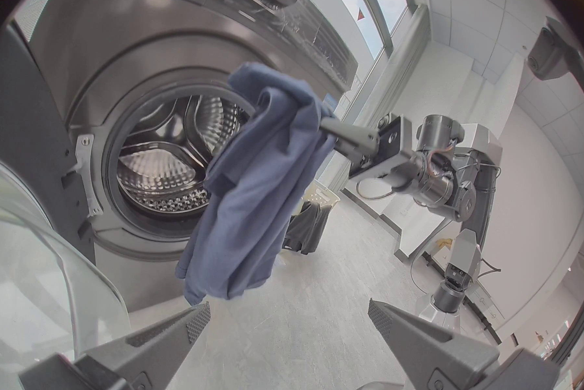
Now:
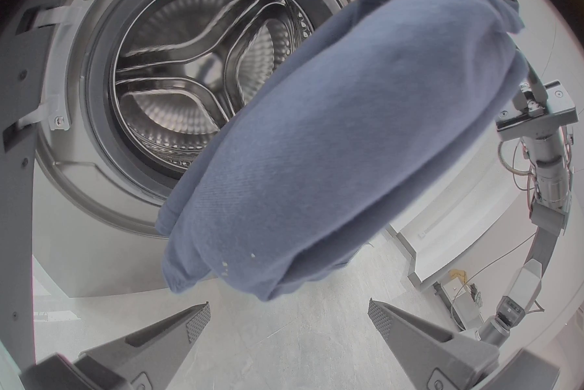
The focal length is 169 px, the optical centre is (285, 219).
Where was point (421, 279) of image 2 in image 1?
[407, 254]
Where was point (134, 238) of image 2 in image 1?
[150, 264]
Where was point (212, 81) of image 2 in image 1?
[178, 134]
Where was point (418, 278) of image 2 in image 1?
[404, 254]
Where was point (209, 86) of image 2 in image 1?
[176, 139]
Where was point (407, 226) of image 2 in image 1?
[387, 208]
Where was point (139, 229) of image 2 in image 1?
[152, 257]
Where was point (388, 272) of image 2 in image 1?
[372, 253]
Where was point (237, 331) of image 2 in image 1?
[235, 321]
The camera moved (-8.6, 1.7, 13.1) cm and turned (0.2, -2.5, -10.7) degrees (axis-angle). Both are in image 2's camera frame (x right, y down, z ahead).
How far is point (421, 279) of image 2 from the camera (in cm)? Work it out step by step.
Same point in image 1: (407, 254)
Lens distortion: too large to triangulate
Depth by eye ~ 135.8 cm
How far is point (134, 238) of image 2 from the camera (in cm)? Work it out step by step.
Same point in image 1: (150, 264)
Lens distortion: too large to triangulate
Depth by eye ~ 20.0 cm
